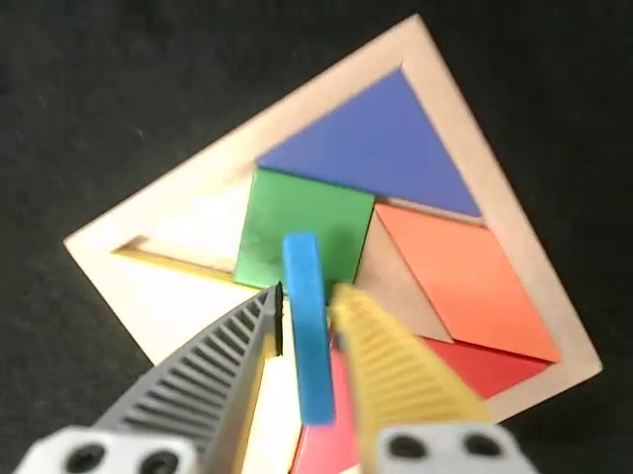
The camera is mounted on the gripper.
The distance from the camera to the orange parallelogram @ 464,285 comes out to fourteen centimetres.
The distance from the camera to the point at 189,407 is eight centimetres.
The depth of the green square @ 297,203 is thirteen centimetres.
